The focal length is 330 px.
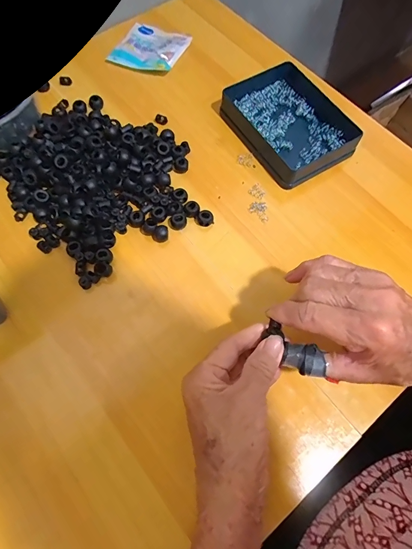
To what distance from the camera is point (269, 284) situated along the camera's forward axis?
0.34 metres

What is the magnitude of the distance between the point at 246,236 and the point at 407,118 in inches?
28.17

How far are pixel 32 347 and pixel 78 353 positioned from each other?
0.05 meters

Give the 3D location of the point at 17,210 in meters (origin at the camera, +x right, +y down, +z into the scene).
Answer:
(-0.208, -0.071, 0.364)

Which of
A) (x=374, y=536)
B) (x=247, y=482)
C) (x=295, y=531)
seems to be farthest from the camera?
(x=295, y=531)

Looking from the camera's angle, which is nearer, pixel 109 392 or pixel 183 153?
pixel 109 392

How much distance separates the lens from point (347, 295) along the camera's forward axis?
0.744ft

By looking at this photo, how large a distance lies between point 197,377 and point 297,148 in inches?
11.98

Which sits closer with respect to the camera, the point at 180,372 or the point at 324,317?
the point at 324,317

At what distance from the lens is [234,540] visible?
0.20 m

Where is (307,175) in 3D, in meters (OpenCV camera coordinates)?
(0.122, -0.119, 0.396)

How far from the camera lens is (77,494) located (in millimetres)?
268

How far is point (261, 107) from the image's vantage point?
0.42m

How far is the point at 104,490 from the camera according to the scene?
0.887ft

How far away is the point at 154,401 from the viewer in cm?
29.5

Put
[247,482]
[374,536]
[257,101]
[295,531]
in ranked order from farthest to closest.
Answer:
[257,101]
[295,531]
[374,536]
[247,482]

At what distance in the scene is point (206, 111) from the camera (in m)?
0.43

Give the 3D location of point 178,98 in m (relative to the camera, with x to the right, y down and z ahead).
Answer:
(-0.036, -0.235, 0.441)

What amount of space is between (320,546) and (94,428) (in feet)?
0.68

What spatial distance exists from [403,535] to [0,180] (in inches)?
19.93

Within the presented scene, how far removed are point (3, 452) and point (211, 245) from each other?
267 mm

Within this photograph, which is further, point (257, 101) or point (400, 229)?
point (257, 101)

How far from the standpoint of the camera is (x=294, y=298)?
0.834 ft
